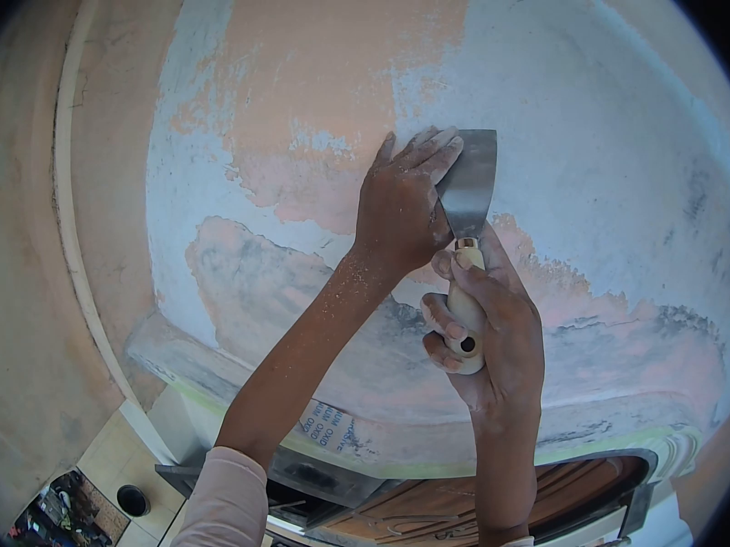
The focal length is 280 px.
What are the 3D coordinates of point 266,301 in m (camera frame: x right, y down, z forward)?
(-0.136, 0.039, 0.373)

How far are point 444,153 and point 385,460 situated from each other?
0.431 metres

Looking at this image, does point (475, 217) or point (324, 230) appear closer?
point (475, 217)

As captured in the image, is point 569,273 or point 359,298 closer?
point 359,298

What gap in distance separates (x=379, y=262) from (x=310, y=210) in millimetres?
122

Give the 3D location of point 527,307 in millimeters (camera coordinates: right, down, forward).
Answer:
(93, 18, 140)

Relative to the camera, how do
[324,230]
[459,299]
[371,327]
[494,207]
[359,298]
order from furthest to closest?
[371,327] → [324,230] → [494,207] → [359,298] → [459,299]

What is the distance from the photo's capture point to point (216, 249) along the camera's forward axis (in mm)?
351

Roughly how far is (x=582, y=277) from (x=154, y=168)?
0.597 meters

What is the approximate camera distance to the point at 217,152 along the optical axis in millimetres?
286

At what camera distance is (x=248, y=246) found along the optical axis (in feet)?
1.113

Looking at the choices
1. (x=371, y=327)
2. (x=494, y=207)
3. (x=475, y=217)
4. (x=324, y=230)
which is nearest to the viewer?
(x=475, y=217)

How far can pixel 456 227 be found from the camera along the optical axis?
0.195 m

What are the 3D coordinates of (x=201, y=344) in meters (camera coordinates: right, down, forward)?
(-0.311, 0.133, 0.456)

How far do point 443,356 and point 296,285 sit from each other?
237 millimetres

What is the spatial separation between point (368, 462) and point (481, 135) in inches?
18.33

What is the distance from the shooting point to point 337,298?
0.235 m

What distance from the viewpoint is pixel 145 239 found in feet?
1.201

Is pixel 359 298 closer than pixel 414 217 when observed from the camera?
No

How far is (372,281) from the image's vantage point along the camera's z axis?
22.7 cm

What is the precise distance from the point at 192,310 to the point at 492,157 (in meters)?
0.495

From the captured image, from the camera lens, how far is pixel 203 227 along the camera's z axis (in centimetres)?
34.0

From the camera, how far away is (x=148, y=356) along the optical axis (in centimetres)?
38.0
